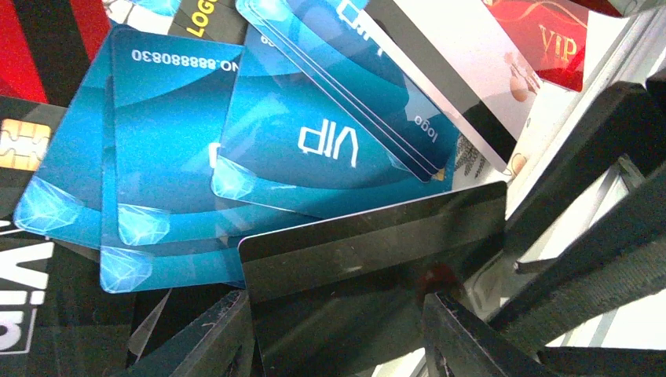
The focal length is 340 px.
teleop check: sideways distance from claw to the credit cards @ <299, 150> in mm?
-> 13 millimeters left
How much do the fingers need to go left or right to get in line with the red card @ <550, 39>?
A) 101 millimeters left
B) 101 millimeters right
-> B
Give the straight-line distance between the glossy black card @ <377, 258> and the tool tip. Report lengths in mm.
-> 19 millimeters
Find the distance between the credit cards @ <299, 150> and the camera.
A) 103 millimeters
B) 163 millimeters
-> A
